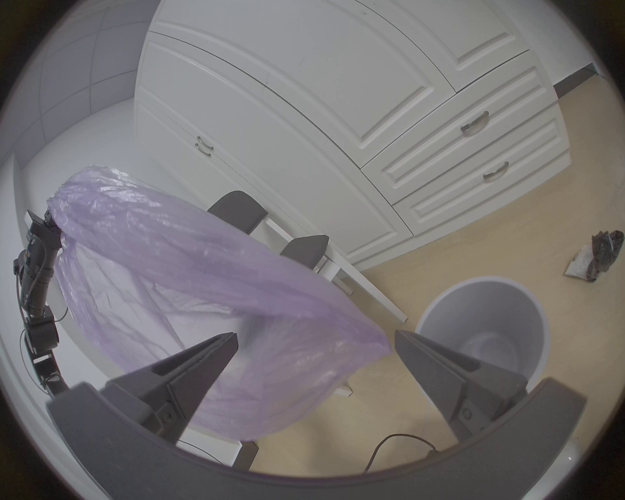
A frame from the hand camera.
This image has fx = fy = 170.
Compute the depth of the spot at column 425, row 112 in camera coordinates. Answer in a sentence.

The spot at column 425, row 112 lies at roughly 0.343 m from the camera.

nearer the camera? the spot at column 302, row 153 or the spot at column 427, row 170
Answer in a sentence.

Between the spot at column 302, row 153 and the spot at column 427, row 170, the one closer to the camera is the spot at column 427, row 170.

If I'm looking through this camera, how far away is the spot at column 248, row 111? Answer in a sentence.

Measured from the camera, the spot at column 248, row 111 is 0.490 m away.

